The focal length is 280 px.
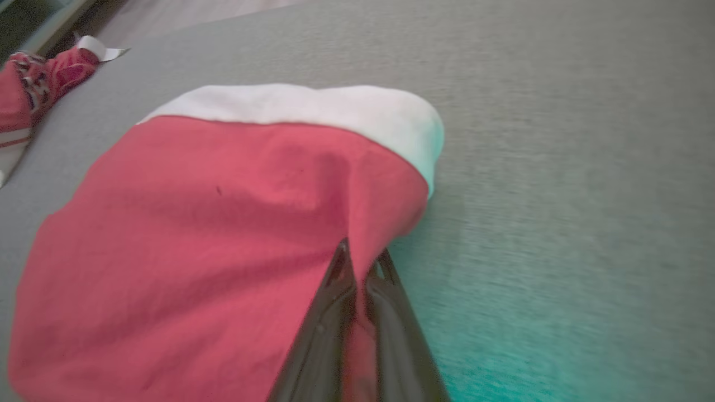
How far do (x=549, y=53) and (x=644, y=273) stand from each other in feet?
0.375

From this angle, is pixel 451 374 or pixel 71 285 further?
pixel 71 285

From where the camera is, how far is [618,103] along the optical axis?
0.115 m

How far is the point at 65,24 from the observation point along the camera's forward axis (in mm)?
1361

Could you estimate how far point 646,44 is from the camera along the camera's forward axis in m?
0.125

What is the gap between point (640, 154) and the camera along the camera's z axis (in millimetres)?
103

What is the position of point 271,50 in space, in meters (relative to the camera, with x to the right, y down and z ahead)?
(-0.066, -0.132, 0.206)

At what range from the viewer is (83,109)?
25.8 centimetres

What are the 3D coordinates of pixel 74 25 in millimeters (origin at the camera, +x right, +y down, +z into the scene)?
(-1695, -1187, 1509)

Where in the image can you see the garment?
[195, 234]

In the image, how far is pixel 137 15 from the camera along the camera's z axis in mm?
1437

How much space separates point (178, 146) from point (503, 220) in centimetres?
14.1

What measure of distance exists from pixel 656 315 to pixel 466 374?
0.208 ft

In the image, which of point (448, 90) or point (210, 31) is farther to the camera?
point (210, 31)

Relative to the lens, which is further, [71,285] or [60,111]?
[60,111]

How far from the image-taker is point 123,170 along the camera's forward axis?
0.120 metres

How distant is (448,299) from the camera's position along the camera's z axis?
10.0 cm

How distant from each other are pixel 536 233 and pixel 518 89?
75mm
